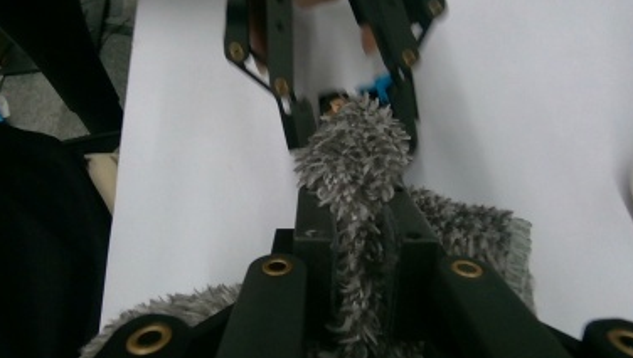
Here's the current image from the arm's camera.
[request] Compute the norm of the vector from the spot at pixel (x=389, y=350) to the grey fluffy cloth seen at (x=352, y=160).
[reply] 4.6 centimeters.
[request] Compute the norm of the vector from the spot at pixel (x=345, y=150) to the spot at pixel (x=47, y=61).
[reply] 43.9 centimeters.
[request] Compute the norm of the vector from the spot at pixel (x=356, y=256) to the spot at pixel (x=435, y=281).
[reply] 1.9 centimeters.
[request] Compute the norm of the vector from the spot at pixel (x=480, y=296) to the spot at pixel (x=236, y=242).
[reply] 14.7 centimeters.
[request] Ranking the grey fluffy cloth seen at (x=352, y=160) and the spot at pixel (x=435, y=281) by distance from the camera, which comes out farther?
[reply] The grey fluffy cloth seen at (x=352, y=160).
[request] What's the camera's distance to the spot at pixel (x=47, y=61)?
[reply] 39.4 centimeters.
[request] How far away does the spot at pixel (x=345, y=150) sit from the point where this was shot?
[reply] 9.8 centimeters.
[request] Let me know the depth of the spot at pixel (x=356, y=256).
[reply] 8.4 centimeters.
